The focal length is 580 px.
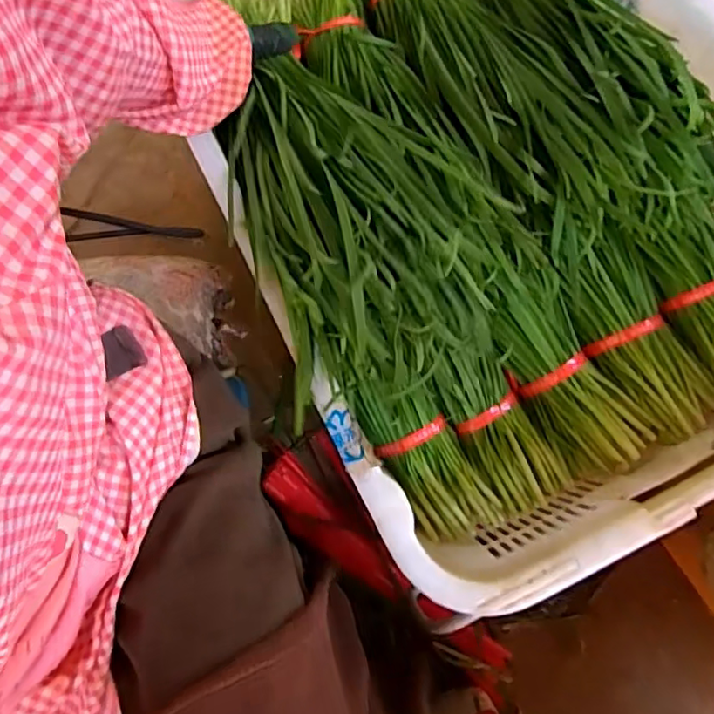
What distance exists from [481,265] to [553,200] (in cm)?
8.6

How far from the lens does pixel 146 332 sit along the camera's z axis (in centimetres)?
38.8

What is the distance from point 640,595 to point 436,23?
0.83m

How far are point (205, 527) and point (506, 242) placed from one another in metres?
0.34

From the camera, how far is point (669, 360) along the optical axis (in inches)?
23.18

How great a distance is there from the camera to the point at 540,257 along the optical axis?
0.54 metres

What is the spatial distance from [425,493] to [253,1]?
21.35 inches

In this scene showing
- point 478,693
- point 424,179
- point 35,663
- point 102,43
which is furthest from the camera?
point 478,693

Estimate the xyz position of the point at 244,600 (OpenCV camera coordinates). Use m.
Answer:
(-0.072, 0.150, 0.374)

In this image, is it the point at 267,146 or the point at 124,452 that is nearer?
the point at 124,452

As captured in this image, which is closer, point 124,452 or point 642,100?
point 124,452

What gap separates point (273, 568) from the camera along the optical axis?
39.9cm

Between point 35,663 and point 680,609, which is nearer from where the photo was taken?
point 35,663

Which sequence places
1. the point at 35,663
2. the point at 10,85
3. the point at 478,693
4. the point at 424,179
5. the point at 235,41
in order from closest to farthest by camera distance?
the point at 10,85 → the point at 35,663 → the point at 235,41 → the point at 424,179 → the point at 478,693

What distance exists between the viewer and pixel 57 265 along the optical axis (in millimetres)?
217

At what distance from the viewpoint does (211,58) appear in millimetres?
420

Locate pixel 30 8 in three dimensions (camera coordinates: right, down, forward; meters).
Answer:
(-0.137, -0.146, 0.224)

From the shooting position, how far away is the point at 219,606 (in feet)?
1.19

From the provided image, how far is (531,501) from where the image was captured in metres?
0.59

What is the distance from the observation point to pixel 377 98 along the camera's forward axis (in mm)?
545

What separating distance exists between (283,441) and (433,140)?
1.523 ft

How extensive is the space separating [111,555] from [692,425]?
0.52 m

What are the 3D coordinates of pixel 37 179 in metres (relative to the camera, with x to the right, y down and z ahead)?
(-0.122, -0.068, 0.208)
